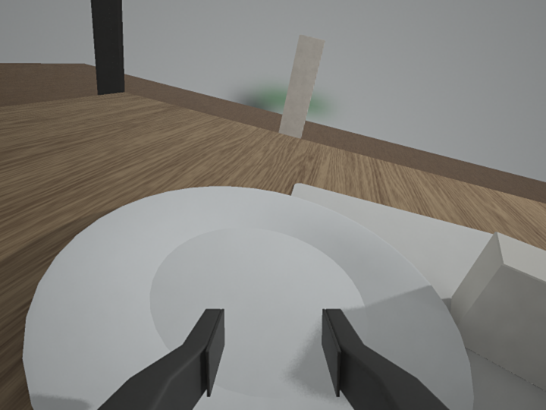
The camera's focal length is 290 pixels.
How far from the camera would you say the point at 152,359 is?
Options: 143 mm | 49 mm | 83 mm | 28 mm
143 mm
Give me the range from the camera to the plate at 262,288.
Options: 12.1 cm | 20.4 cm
20.4 cm
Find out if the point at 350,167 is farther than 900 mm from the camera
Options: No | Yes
No
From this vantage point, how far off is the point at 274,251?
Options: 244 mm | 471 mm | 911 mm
244 mm
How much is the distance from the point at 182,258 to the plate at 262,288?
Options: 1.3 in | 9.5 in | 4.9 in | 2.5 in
2.5 in
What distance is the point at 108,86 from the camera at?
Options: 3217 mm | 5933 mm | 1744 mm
1744 mm
